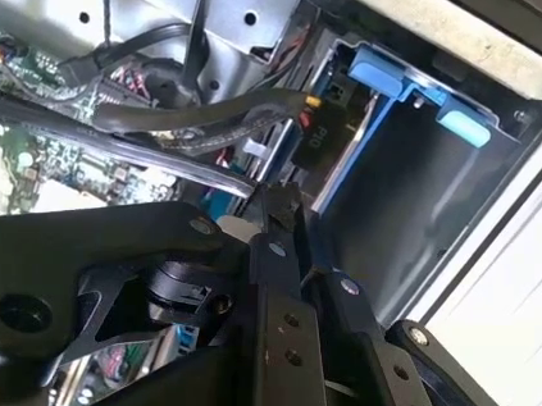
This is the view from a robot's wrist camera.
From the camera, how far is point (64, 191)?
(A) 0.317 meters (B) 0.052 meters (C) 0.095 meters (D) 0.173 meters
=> A
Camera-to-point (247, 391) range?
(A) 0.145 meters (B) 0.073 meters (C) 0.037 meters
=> B
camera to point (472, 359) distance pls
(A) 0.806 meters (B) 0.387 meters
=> B
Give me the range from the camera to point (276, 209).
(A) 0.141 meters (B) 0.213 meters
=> A
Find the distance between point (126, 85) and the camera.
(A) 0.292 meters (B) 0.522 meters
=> A
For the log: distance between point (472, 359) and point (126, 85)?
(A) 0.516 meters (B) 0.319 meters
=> B
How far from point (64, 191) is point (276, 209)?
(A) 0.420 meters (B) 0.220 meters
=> B
